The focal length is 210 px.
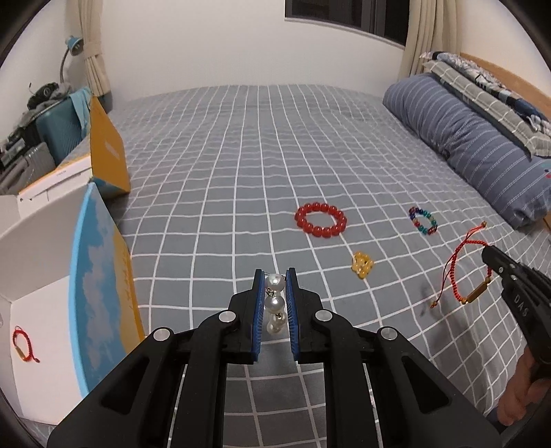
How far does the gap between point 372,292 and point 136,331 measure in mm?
256

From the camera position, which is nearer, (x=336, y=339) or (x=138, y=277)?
(x=336, y=339)

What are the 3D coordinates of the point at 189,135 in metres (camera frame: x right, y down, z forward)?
(-0.252, -0.272, 0.558)

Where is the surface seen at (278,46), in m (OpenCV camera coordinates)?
(0.023, -0.874, 0.754)

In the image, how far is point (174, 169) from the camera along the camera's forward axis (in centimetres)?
41.3

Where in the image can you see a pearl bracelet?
(275,302)

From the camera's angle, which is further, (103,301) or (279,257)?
(279,257)

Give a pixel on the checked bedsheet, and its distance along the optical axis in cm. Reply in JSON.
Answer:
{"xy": [224, 172], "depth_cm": 39.9}

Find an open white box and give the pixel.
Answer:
(41, 310)

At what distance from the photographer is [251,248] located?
0.262 meters

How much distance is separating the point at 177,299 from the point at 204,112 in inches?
28.61

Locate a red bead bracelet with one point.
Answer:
(321, 219)

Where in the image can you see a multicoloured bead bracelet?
[422, 220]

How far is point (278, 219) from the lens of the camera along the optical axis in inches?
12.01

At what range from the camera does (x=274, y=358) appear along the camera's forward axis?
17.1cm

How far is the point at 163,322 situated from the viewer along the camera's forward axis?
0.182 meters

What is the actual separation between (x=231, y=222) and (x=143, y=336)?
0.191m

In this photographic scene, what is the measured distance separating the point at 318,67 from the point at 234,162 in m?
0.853

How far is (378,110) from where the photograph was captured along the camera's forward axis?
0.796 metres

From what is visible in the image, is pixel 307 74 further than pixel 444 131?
Yes

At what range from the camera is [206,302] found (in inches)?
8.02

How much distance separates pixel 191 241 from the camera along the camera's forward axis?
0.264 meters
